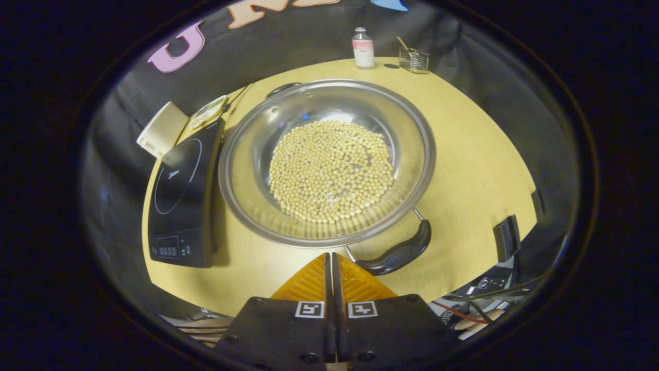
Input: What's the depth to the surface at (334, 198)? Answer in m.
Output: Around 0.220 metres.
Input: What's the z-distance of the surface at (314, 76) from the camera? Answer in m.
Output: Close to 0.399 metres.
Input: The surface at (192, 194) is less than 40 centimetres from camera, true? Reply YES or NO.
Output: YES
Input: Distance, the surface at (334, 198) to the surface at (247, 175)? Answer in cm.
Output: roughly 13.3 centimetres
